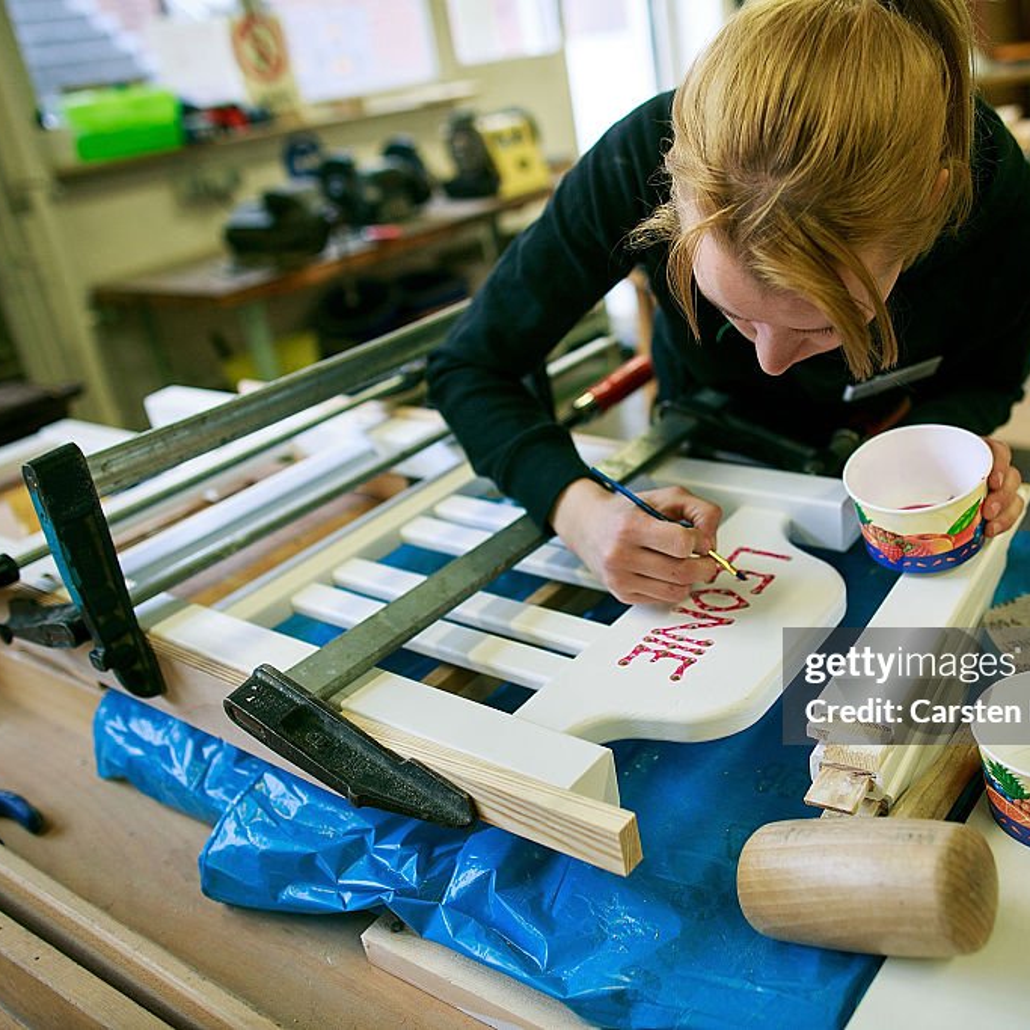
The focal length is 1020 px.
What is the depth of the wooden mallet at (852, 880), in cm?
58.8
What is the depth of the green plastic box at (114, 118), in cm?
275.4
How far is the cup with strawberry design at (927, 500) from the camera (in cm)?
90.5
